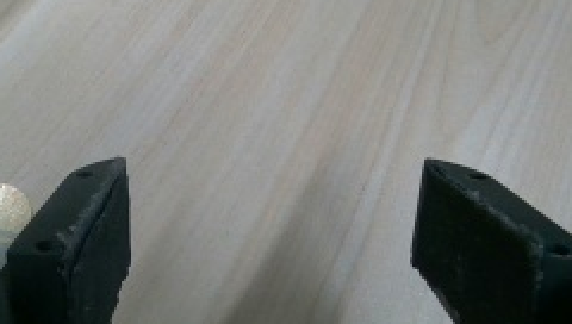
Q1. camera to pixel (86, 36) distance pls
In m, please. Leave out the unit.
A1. 0.138

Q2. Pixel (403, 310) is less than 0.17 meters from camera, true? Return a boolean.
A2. true

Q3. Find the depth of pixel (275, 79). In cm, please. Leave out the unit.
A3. 14.8

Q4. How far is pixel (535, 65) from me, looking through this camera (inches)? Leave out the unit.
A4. 6.8

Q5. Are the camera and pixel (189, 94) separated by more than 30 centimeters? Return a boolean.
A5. false

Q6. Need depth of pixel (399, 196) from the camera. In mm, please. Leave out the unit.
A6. 143

